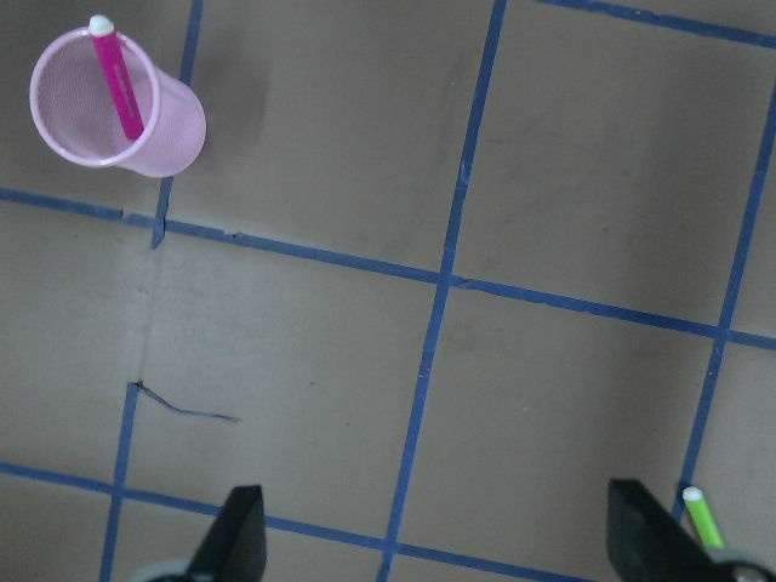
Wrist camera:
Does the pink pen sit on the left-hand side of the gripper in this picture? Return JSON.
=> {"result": true}
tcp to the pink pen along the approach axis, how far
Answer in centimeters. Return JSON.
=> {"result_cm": 20.8}
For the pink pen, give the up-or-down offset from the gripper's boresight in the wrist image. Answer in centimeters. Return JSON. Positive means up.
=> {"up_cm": 19.9}
